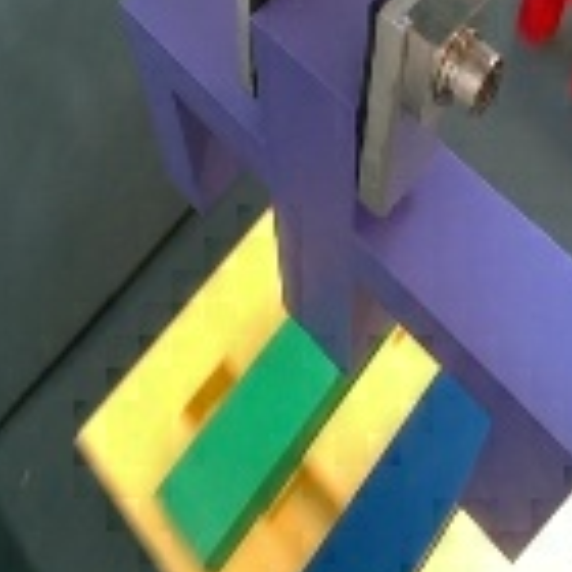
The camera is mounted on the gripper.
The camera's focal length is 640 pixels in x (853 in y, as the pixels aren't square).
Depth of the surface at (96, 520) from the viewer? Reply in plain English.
Measured from the camera, the surface at (96, 520) is 39.5 cm away.
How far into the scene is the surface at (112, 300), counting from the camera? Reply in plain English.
Looking through the camera, the surface at (112, 300) is about 45.2 cm away.
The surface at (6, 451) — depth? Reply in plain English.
Relative to the camera, the surface at (6, 451) sits at a depth of 41.7 cm.
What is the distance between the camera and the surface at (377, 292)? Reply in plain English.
From the viewpoint of this photo, the surface at (377, 292) is 17.0 cm away.
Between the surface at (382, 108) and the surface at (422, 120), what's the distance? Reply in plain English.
The distance separating the surface at (382, 108) and the surface at (422, 120) is roughly 0.8 cm.
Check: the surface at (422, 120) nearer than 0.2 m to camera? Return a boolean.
True
